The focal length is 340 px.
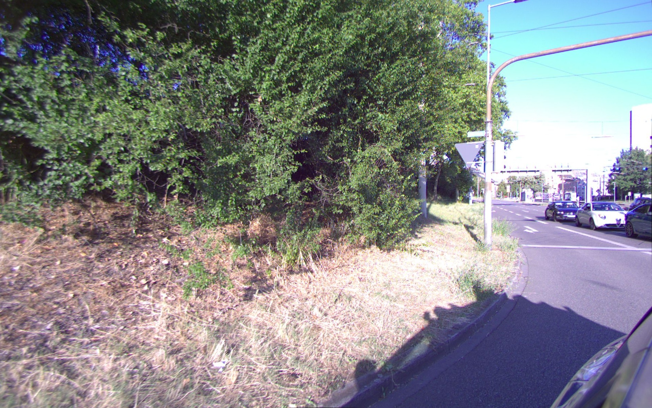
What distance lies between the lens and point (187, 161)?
3692mm

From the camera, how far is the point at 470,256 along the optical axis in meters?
8.00

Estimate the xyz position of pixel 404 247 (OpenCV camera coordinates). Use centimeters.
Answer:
(181, 99, 734)

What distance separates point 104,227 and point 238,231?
5.73ft

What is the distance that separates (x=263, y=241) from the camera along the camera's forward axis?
5.57 metres

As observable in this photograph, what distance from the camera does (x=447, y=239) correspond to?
34.1 ft

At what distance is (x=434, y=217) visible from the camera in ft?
54.9

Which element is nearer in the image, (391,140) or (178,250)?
(178,250)

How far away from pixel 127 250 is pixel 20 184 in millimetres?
1327

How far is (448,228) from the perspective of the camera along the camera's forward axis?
44.1 ft

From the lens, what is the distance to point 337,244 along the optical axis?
20.3ft

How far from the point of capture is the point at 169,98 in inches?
127

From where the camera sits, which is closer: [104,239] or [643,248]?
[104,239]

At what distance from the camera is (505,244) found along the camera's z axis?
32.4ft

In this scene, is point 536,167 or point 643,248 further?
point 536,167

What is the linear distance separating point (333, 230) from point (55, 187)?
14.3 ft

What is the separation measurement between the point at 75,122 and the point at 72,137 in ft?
0.75

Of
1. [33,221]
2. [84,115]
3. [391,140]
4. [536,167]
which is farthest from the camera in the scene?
[536,167]

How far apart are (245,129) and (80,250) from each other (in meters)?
2.40

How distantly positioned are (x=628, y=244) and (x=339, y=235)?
11.1 m

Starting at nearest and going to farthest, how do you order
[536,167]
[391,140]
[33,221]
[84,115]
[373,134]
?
[84,115]
[33,221]
[391,140]
[373,134]
[536,167]

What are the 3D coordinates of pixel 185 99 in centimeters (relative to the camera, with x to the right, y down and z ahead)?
(-140, -100, 346)

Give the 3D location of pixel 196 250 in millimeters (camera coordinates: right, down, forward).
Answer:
(-1746, 674, 4712)
